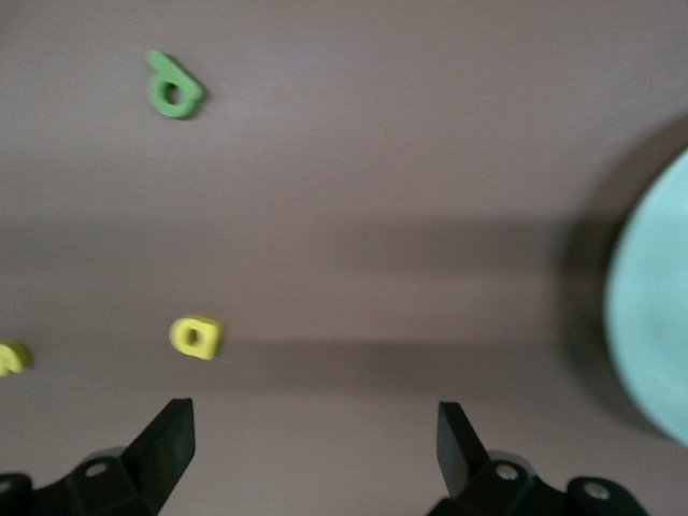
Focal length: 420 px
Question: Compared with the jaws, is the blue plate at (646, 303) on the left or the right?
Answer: Right.

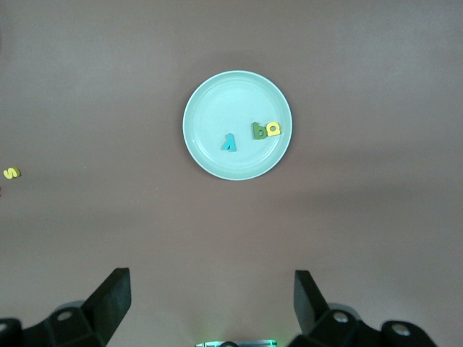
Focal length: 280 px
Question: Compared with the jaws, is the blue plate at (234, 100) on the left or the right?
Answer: Right.

